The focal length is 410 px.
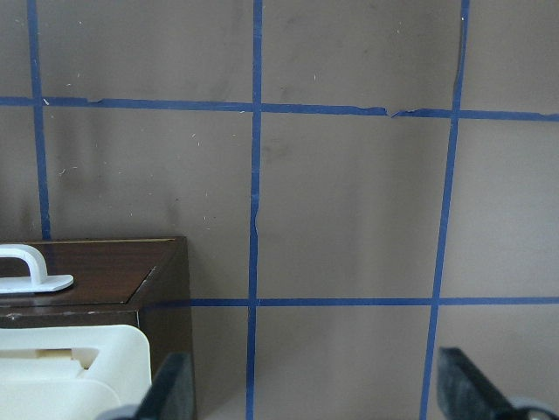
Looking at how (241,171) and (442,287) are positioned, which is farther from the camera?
(442,287)

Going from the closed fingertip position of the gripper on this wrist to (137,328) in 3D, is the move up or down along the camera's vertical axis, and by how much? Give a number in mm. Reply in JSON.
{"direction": "down", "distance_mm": 25}

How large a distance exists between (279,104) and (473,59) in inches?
9.19

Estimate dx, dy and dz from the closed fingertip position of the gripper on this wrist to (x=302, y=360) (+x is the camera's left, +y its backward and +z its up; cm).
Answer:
(-1.7, -36.8, -13.5)

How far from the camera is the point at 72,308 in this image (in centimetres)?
29.0

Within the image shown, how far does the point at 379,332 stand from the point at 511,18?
411 millimetres

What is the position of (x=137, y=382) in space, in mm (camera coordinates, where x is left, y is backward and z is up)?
(93, -263, -111)

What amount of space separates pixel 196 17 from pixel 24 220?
303 millimetres

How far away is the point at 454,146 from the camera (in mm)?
491

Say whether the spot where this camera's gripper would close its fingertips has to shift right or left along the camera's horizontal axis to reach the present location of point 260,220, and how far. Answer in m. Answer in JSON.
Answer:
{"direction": "left", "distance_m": 0.036}

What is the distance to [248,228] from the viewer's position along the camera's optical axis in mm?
492

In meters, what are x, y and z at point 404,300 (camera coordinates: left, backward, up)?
(-0.161, -0.524, -0.115)

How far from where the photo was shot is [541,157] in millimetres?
502

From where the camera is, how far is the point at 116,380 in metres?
0.244

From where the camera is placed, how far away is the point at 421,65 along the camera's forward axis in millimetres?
470

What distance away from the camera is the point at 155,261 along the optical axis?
39.3 cm

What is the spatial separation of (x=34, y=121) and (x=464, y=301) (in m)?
0.565

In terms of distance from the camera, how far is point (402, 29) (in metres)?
0.461

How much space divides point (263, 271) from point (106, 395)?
28.5cm

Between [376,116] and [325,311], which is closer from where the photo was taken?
[376,116]

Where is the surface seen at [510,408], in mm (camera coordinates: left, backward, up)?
(-62, -109, -53)

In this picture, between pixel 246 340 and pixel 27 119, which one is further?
pixel 246 340

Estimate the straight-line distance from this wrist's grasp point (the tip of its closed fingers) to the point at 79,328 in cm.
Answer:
19.6

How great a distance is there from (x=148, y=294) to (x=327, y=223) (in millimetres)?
248

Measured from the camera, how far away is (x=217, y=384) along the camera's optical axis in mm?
526
